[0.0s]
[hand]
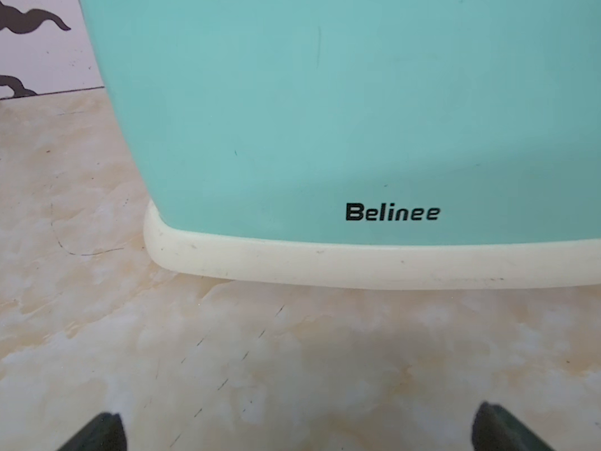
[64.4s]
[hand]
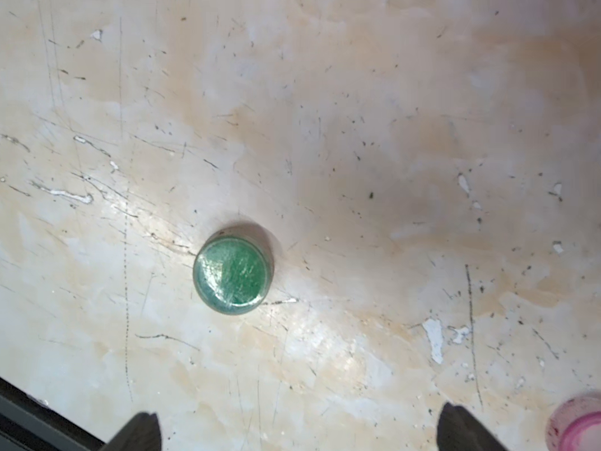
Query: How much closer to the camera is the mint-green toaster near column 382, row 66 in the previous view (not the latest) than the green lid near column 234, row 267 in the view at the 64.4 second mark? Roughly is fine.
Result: 23 millimeters.
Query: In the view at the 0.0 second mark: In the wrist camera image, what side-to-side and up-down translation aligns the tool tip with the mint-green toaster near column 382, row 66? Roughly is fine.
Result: 29 millimeters to the right, then 72 millimeters up.
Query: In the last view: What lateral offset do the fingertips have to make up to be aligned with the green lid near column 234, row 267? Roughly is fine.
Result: 27 millimeters to the left.
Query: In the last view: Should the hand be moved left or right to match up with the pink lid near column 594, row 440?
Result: Right.
